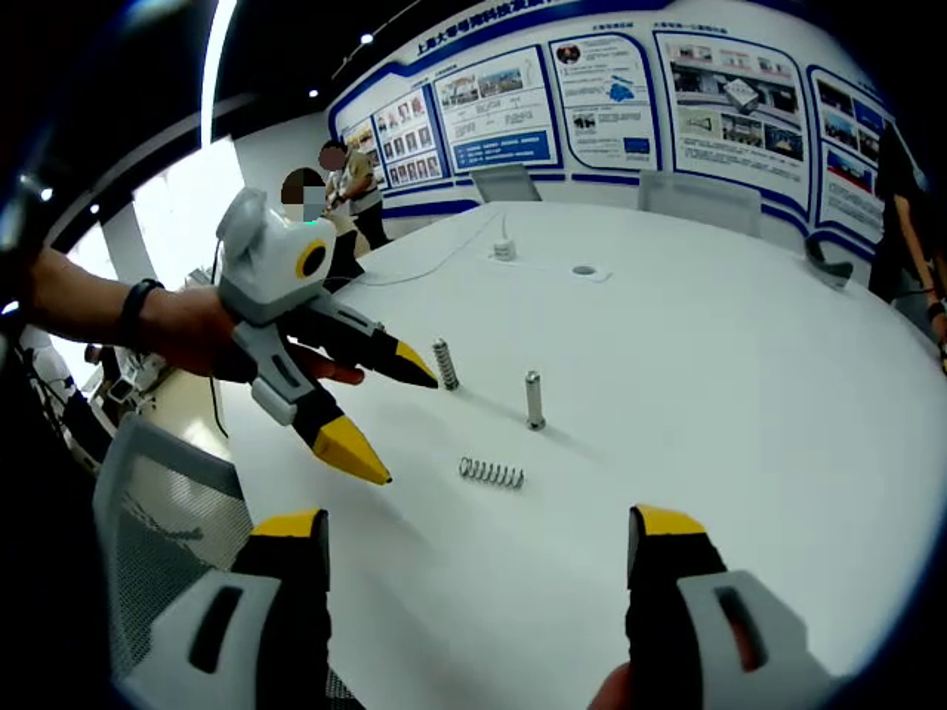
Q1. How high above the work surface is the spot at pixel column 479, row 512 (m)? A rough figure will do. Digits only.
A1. 0.00

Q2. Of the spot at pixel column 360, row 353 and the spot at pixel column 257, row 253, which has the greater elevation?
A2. spot at pixel column 257, row 253

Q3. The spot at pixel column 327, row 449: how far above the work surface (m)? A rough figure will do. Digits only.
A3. 0.10

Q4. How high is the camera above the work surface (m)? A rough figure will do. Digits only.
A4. 0.22

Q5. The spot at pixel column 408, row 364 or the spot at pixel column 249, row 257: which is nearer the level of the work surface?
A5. spot at pixel column 408, row 364

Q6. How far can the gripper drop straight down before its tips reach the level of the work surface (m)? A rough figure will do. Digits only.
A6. 0.09

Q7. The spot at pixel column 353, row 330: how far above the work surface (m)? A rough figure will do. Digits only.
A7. 0.12

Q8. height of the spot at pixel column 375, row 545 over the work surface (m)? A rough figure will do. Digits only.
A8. 0.00

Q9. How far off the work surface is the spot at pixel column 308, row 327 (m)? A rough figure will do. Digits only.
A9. 0.13

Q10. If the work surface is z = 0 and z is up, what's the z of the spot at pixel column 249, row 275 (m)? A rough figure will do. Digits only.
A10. 0.19

